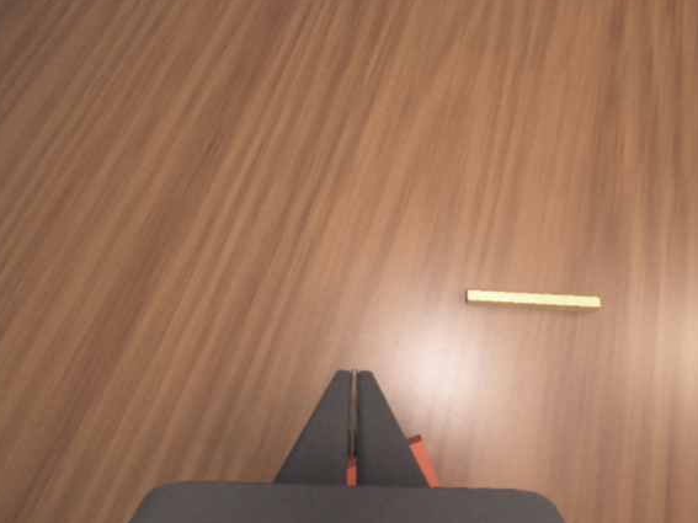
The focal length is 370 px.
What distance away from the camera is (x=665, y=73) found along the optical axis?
0.777ft

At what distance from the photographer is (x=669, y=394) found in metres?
0.18

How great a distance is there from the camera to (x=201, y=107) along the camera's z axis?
281 millimetres

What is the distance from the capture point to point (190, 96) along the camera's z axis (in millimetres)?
286

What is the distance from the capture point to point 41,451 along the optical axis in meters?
0.22

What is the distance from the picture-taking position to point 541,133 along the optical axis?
9.26 inches

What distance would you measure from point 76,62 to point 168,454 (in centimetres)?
32.5

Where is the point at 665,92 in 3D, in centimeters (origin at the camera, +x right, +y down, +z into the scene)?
(20.8, -11.1, 23.2)

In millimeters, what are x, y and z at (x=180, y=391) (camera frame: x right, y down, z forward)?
(-97, 74, 215)

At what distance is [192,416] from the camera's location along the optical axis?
0.21 m

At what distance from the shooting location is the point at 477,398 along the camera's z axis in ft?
0.63

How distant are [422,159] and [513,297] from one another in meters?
0.11

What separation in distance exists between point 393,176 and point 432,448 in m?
0.16

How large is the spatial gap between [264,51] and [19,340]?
0.27 m

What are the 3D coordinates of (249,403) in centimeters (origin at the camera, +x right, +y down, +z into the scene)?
(-5.5, 7.8, 20.8)

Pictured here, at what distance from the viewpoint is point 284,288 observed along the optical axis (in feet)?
0.74

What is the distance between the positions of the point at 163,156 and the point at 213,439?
0.644ft

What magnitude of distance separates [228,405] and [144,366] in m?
0.06
